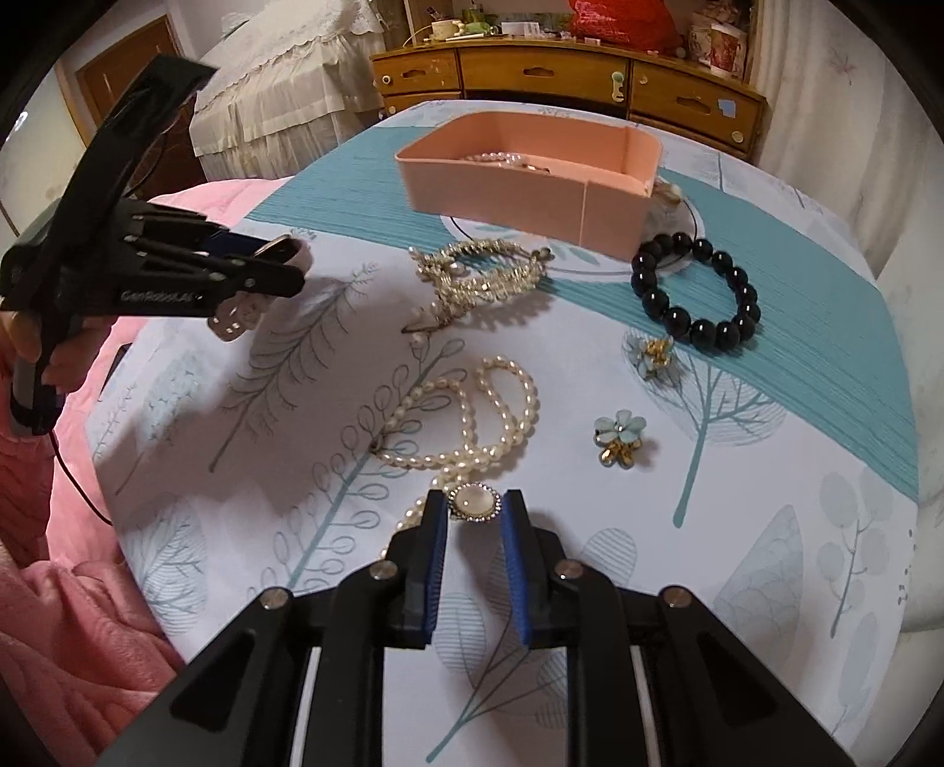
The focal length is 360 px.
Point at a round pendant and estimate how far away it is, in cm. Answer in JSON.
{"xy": [473, 501], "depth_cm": 13.2}
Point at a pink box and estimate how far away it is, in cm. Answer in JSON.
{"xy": [595, 198], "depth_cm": 16.8}
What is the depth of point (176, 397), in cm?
19.2
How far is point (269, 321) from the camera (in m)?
0.208
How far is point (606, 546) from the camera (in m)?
0.126
